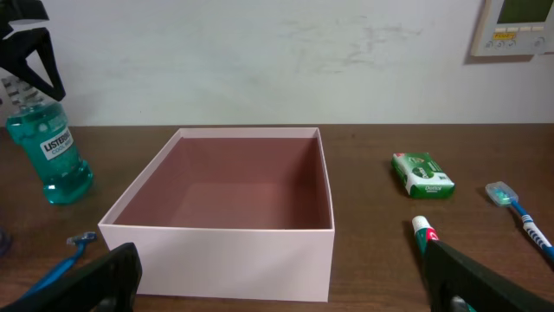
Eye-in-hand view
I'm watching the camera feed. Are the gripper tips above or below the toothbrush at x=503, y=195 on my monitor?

Below

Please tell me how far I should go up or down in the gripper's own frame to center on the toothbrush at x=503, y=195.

Down by 12.9 cm

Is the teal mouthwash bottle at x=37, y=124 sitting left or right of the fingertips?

Left

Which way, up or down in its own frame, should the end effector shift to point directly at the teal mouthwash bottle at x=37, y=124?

Down

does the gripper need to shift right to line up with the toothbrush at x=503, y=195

Yes

